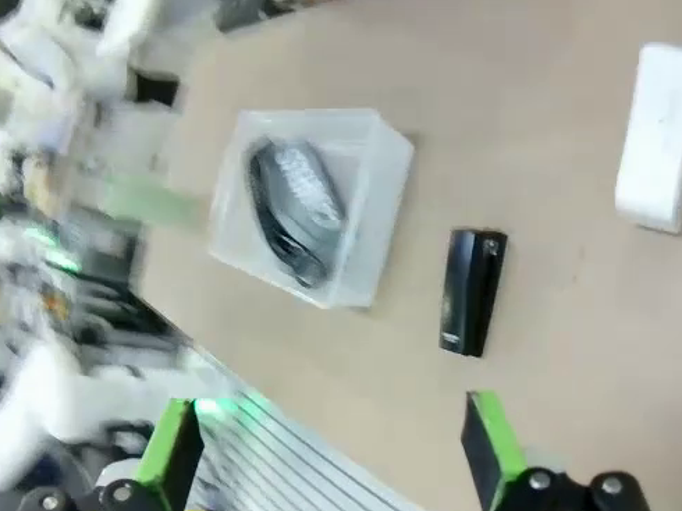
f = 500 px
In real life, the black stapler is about eleven centimetres long.
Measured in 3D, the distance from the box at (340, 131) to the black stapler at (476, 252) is twenty-four centimetres.
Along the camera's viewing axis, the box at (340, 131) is fifty-nine centimetres out.
